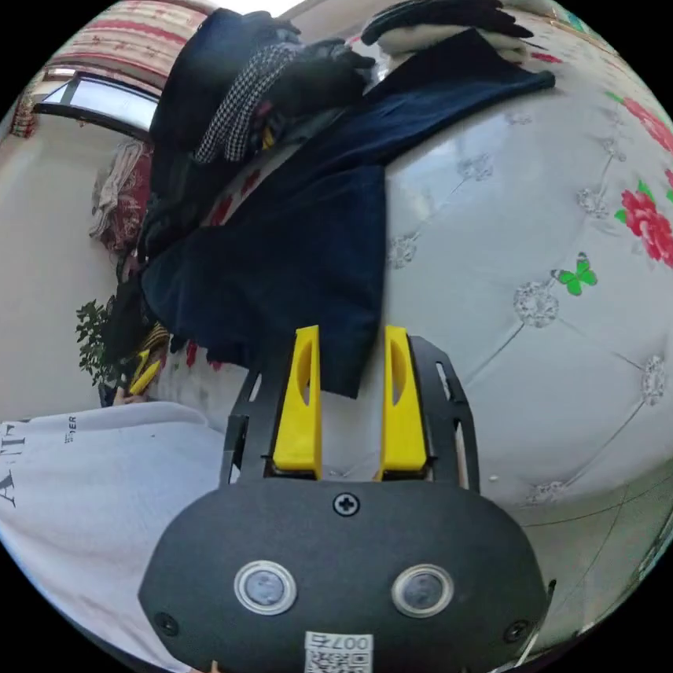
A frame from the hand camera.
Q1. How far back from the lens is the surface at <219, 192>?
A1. About 61.1 centimetres.

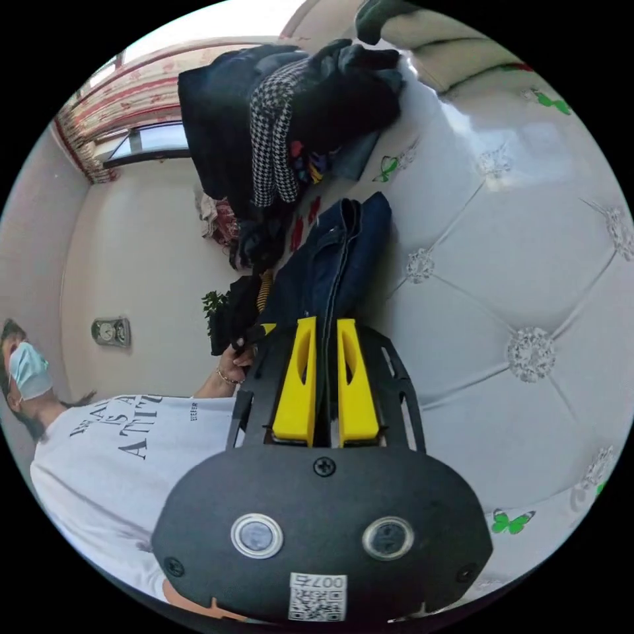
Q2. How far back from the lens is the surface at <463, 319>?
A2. About 11.6 centimetres.

